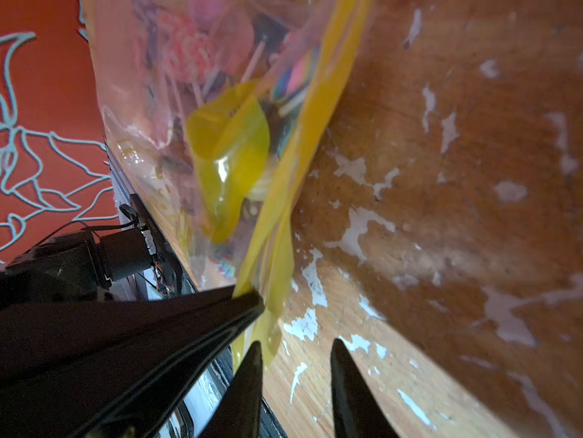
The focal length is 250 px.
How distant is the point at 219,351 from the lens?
0.106 meters

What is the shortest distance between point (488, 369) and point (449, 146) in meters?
0.068

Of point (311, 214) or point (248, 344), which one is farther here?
point (248, 344)

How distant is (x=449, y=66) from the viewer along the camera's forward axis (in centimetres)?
6.7

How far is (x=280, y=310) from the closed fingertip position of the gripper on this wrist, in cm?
4.5

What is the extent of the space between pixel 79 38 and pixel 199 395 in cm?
62.3

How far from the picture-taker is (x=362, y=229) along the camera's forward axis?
0.102m

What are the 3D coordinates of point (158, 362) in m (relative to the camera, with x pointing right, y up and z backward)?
(-0.044, -0.044, -0.083)

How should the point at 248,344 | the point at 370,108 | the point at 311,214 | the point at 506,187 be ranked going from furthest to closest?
the point at 248,344 → the point at 311,214 → the point at 370,108 → the point at 506,187

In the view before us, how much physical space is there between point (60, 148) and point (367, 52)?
661 mm

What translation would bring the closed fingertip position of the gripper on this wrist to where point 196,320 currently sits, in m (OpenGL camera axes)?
(-0.039, 0.013, 0.002)

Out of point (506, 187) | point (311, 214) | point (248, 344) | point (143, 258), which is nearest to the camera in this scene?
point (506, 187)

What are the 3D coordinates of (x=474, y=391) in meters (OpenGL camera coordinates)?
(0.063, -0.055, -0.084)

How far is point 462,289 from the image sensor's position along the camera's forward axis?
0.079m

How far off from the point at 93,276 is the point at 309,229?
13.89 inches

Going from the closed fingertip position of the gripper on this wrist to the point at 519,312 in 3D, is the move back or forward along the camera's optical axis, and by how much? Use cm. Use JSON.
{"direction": "back", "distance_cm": 2.7}

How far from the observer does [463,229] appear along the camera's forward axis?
0.074 meters

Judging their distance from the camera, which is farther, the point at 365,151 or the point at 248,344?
the point at 248,344

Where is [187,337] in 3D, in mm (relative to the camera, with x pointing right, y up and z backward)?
(-38, -40, -90)

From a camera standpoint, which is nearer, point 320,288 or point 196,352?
point 196,352

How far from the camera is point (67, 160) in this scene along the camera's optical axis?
52.7 centimetres

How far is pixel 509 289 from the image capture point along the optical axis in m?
0.069

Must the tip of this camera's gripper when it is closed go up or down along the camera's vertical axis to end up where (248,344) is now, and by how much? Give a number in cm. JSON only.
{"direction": "down", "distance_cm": 1.9}

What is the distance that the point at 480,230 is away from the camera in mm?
71

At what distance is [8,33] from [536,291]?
68.7 centimetres

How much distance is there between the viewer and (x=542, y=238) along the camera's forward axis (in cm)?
6.2

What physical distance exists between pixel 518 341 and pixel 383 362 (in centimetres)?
5.4
